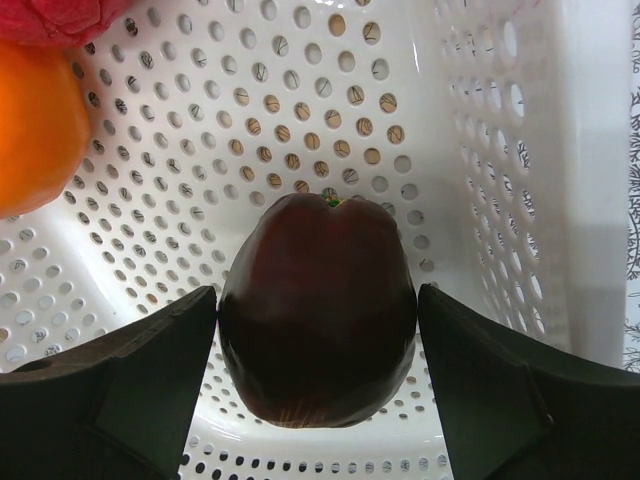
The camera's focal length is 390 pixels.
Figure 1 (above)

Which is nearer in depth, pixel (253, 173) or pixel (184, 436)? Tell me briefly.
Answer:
Pixel (184, 436).
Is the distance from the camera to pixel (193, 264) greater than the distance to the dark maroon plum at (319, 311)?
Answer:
yes
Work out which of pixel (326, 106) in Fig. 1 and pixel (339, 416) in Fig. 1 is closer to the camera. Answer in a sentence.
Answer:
It's pixel (339, 416) in Fig. 1.
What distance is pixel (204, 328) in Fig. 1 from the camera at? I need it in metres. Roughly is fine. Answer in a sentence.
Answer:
That's 0.13 metres.
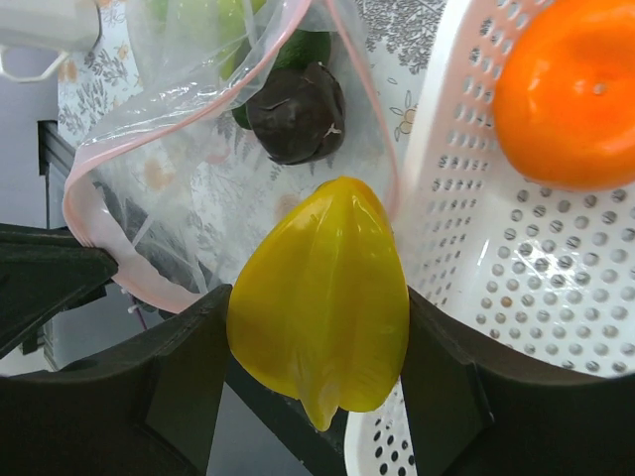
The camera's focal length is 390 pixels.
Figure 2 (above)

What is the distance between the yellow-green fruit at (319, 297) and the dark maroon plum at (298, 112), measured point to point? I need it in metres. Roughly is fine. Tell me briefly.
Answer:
approx 0.14 metres
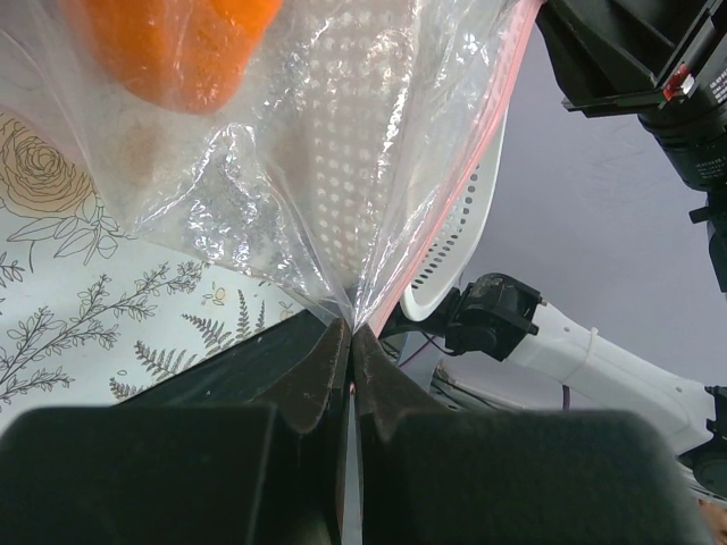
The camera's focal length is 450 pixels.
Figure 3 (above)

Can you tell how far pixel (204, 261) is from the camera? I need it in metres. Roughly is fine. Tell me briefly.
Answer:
Depth: 0.24 metres.
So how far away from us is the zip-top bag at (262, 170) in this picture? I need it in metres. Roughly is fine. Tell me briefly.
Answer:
Close to 0.20 metres.
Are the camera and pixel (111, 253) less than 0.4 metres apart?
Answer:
yes
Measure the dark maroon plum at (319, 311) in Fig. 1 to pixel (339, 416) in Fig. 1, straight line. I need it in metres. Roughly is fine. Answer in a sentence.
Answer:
It comes to 0.04 metres.
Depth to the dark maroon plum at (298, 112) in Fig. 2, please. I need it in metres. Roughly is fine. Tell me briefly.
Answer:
About 0.22 metres from the camera.
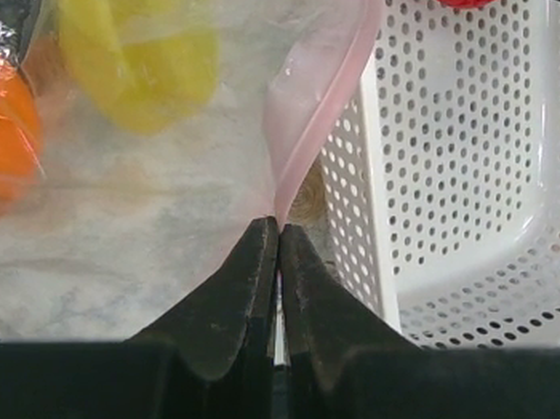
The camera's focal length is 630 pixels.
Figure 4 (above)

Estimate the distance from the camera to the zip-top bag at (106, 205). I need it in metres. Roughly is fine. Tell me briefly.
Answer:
0.32 metres from the camera.
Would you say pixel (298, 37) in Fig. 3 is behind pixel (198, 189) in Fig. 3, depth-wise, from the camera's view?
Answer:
no
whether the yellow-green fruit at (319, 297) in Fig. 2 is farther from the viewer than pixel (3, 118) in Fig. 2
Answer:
no
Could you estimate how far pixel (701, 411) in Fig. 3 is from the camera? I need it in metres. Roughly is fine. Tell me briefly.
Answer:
0.43 metres.
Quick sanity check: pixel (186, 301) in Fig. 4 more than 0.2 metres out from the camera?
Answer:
no
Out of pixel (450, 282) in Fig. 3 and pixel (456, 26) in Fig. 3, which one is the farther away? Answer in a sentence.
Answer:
The more distant is pixel (450, 282) in Fig. 3.
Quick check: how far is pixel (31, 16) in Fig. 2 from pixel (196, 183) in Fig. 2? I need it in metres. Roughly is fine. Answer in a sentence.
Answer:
My estimate is 0.24 metres.
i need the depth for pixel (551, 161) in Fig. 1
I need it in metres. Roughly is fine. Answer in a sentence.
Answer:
I'd say 0.07 metres.
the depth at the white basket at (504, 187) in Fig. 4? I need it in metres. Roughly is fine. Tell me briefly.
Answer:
About 0.45 metres from the camera.
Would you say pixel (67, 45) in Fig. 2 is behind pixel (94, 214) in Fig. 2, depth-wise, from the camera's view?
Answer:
yes
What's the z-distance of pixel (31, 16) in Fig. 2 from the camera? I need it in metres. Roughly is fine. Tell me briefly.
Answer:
Somewhere near 0.40 metres.
